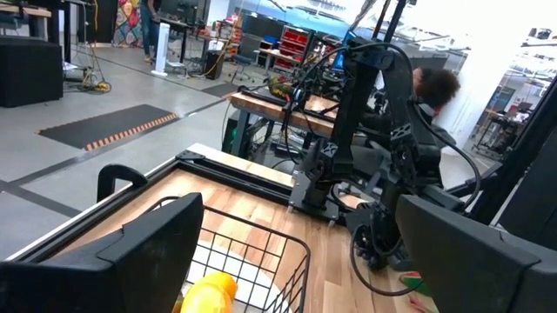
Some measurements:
Measure how far the surface at (x=35, y=163) and the surface at (x=198, y=23) are from each other. (in feet) Reply in plain English.
=> From the surface at (x=35, y=163) to the surface at (x=198, y=23) it is 13ft.
Measure how far the surface at (x=25, y=144) and the surface at (x=219, y=196) are from each other. (in feet) Reply in plain English.
=> From the surface at (x=25, y=144) to the surface at (x=219, y=196) it is 8ft.
Measure how far the surface at (x=529, y=184) and the surface at (x=163, y=272) are from each other. (in feet) Reply in plain English.
=> From the surface at (x=529, y=184) to the surface at (x=163, y=272) it is 11ft.
Say the depth of the surface at (x=123, y=200). (in feet) Reply in plain English.
=> Relative to the camera, the surface at (x=123, y=200) sits at a depth of 2ft.
